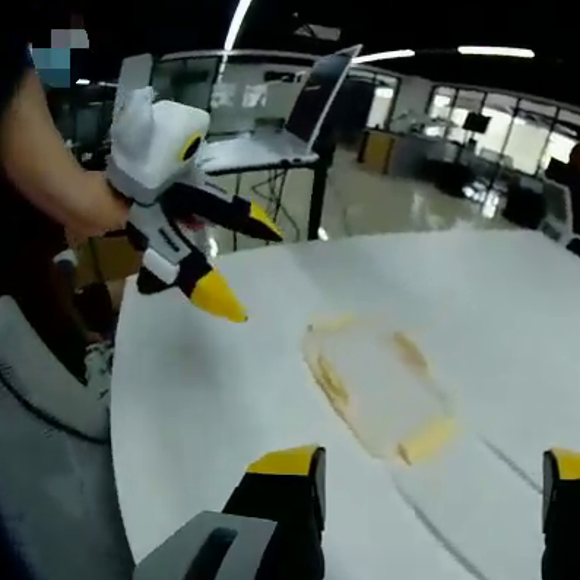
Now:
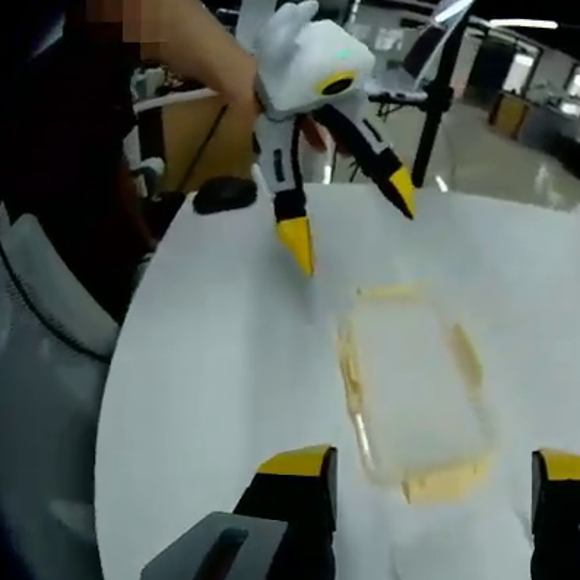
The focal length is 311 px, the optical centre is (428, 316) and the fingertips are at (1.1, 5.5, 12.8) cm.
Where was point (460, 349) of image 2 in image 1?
[407, 351]
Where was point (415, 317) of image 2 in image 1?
[361, 336]
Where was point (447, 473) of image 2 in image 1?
[428, 436]
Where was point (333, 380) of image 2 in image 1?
[316, 394]
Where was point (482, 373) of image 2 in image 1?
[428, 365]
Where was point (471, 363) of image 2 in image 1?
[419, 355]
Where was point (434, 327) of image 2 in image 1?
[379, 341]
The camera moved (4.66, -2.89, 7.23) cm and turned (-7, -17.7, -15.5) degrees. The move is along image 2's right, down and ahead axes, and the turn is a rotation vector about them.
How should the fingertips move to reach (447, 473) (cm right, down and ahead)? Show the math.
Same point in image 1: (428, 436)
Lens distortion: too large to triangulate
Depth ≈ 20.3 cm
Right of the camera ≈ 1.3 cm
Down from the camera ≈ 11.3 cm
Offset = (right, down, depth) − fingertips = (1.3, 11.3, 20.3) − (1.1, 5.5, 12.8) = (0.2, 5.8, 7.5) cm
Would the fingertips close on that exact spot? no
